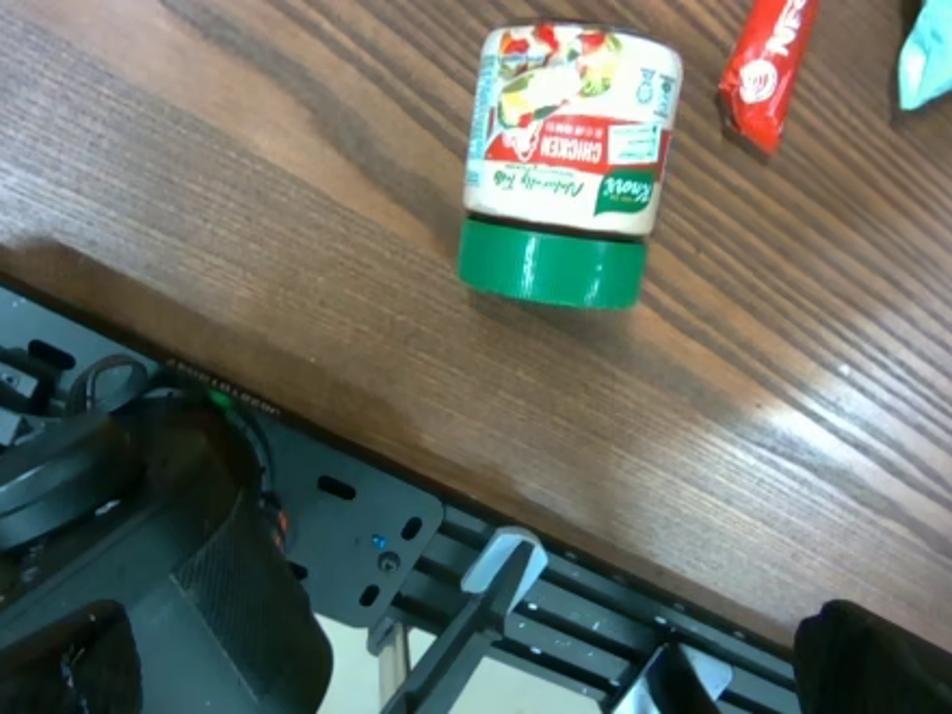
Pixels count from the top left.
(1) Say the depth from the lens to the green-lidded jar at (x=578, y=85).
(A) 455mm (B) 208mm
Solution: (B) 208mm
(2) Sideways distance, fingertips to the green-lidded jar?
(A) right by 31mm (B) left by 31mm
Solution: (A) right by 31mm
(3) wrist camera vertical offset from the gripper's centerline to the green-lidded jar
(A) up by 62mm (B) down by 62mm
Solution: (A) up by 62mm
